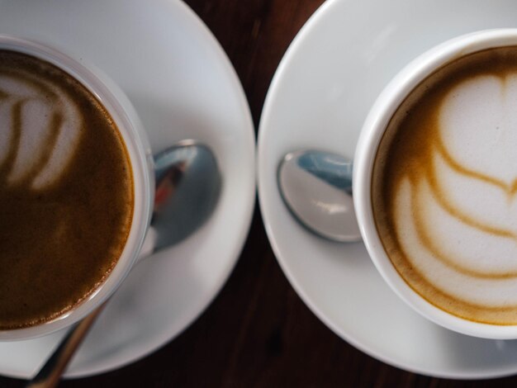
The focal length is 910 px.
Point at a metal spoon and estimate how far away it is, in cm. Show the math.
Position in the image: (320, 193)
Opposite edges: (294, 152), (350, 241)
Size in the image = sqrt((350 - 294)^2 + (241 - 152)^2) = 105 px
Actual size ≈ 3.3 cm
Distance from the camera = focal length * actual size / size in the image = 910 * 3.3 / 105 = 28.6 cm
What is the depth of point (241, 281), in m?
0.313
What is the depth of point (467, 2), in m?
0.267
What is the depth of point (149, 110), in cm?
27.8
